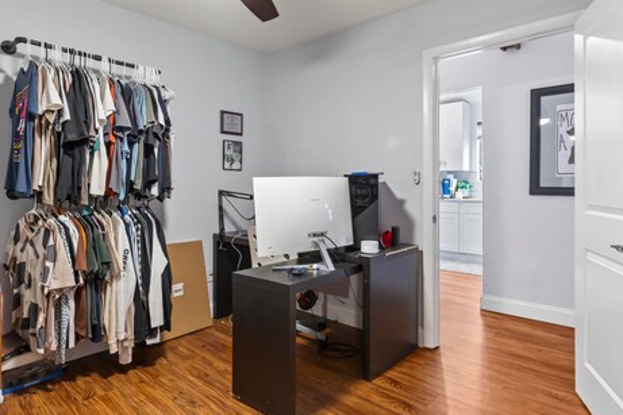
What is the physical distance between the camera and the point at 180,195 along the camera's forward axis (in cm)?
333

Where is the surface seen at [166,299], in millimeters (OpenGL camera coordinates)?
(-969, -608, -2617)

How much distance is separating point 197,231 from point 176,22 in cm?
178

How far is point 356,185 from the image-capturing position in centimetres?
307

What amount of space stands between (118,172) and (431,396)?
228cm

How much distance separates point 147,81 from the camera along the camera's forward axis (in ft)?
8.74

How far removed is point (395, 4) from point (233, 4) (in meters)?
1.22

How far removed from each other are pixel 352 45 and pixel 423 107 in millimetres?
910

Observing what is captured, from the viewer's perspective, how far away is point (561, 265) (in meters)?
3.66

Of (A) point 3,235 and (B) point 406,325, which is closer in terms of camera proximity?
(A) point 3,235

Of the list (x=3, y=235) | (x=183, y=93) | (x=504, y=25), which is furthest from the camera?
(x=183, y=93)

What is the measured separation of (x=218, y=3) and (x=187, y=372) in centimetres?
259

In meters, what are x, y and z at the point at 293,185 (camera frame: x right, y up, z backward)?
(-0.11, 0.13, -2.30)

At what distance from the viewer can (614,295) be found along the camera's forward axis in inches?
79.1

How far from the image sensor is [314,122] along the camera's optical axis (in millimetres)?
3789

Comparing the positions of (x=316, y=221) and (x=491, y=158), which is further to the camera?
(x=491, y=158)

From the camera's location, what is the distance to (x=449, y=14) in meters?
2.96

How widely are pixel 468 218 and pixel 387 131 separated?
3.20 meters

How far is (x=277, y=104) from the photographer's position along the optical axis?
13.4 feet

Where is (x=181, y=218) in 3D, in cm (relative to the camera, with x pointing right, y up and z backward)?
(-112, -9, -335)

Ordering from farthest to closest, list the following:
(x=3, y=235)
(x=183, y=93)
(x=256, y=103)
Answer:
(x=256, y=103), (x=183, y=93), (x=3, y=235)

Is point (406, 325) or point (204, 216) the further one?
point (204, 216)

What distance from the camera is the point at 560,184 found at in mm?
3721
